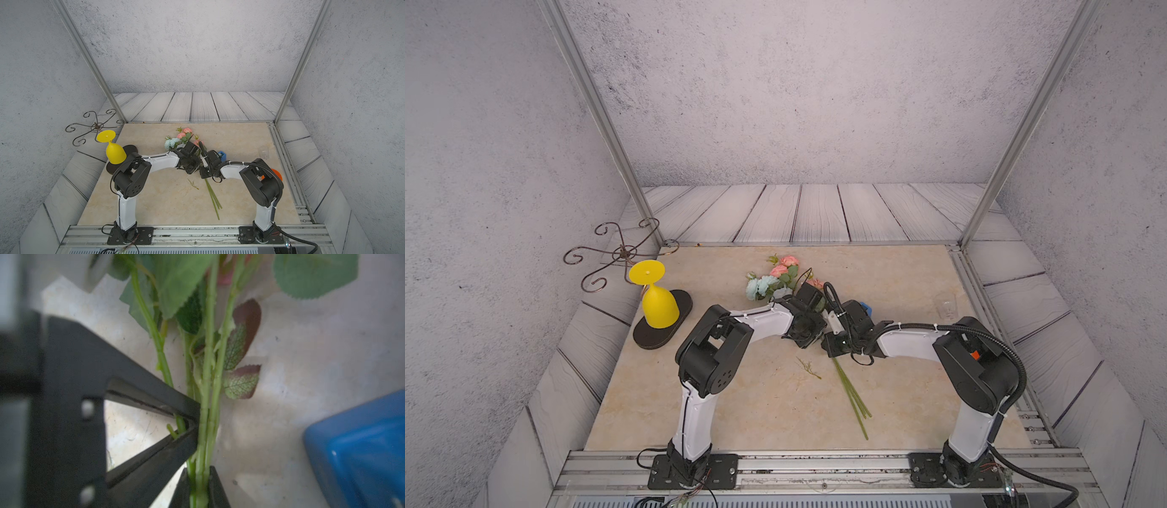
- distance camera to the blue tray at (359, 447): 2.1 inches.
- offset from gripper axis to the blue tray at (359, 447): Right by 2.4 inches; up by 1.7 inches.
